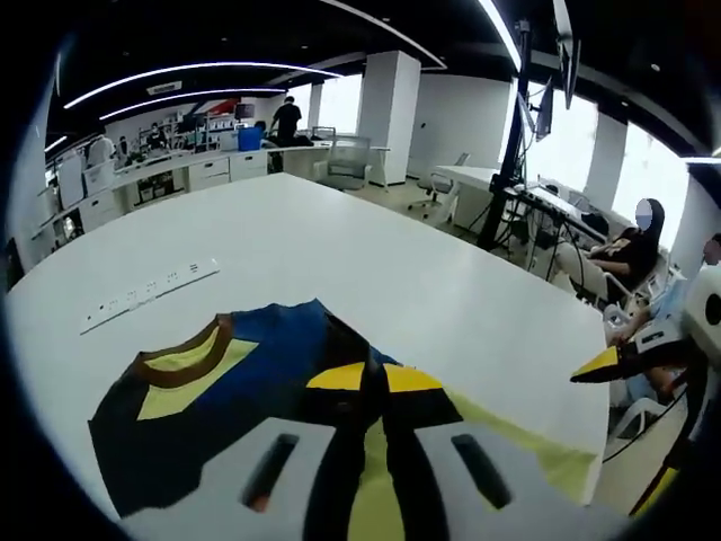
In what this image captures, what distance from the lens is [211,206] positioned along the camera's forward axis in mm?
541

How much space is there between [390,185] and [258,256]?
13.911ft

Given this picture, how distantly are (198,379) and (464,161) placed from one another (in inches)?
125.71

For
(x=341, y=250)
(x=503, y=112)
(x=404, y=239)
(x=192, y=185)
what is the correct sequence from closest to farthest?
(x=341, y=250) → (x=404, y=239) → (x=192, y=185) → (x=503, y=112)

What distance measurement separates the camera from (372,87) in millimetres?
3535

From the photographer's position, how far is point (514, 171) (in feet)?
1.88

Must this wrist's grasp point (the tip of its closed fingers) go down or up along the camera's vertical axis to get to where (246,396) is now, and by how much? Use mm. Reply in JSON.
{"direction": "down", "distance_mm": 62}

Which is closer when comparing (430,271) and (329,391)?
(329,391)

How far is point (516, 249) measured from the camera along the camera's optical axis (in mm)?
1891

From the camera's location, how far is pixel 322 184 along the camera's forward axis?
238.0 cm

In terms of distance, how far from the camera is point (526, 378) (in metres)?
0.20

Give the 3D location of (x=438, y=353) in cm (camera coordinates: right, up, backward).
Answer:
(7.3, -9.5, -23.6)

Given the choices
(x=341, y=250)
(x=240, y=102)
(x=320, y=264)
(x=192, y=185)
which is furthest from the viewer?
(x=240, y=102)

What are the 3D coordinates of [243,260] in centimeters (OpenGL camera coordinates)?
(-20.4, 0.7, -34.3)

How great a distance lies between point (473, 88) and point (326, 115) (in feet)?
11.90

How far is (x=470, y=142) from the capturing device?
3.94 m

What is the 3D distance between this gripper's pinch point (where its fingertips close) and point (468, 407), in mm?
132

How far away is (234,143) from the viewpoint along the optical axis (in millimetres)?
2019

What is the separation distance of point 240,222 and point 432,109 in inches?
201.19

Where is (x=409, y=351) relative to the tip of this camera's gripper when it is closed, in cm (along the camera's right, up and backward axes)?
(4.3, -4.0, -11.3)

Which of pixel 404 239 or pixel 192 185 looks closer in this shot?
pixel 404 239

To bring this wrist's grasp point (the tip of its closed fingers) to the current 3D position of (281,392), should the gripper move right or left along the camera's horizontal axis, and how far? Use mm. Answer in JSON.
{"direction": "left", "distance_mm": 75}

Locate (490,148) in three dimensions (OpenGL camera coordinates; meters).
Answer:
(2.273, 2.223, -3.730)

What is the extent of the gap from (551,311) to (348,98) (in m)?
6.00

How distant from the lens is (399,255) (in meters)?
0.41

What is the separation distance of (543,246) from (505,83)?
12.661 ft

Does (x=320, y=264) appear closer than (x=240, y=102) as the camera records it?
Yes
